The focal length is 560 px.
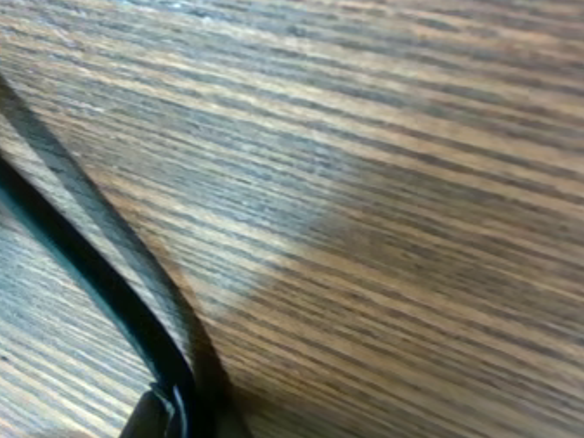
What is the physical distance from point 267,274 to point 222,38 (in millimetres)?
32

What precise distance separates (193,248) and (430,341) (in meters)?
0.03

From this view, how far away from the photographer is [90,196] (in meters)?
0.08

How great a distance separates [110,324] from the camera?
97 mm

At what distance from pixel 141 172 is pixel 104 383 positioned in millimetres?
53

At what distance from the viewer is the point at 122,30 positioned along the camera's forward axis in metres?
0.07

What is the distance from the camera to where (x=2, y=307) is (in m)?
0.11

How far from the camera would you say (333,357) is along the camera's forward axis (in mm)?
80

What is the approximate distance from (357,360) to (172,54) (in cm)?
4.7

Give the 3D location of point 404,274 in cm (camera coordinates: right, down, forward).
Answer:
(1.3, 0.6, 6.9)

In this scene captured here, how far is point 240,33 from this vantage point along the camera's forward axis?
0.06m

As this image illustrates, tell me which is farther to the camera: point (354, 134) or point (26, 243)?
point (26, 243)

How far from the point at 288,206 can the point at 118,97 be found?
2.6cm

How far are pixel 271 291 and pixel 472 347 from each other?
26 mm

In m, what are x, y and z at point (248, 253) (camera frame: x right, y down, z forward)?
(-0.006, 0.005, 0.077)

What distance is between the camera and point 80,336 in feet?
0.34

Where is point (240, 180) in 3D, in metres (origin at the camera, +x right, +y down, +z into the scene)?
(-0.007, -0.005, 0.071)

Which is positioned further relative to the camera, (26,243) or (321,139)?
(26,243)

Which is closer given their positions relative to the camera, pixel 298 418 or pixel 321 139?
pixel 321 139

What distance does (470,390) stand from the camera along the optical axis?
75 mm

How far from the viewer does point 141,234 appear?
0.08 metres
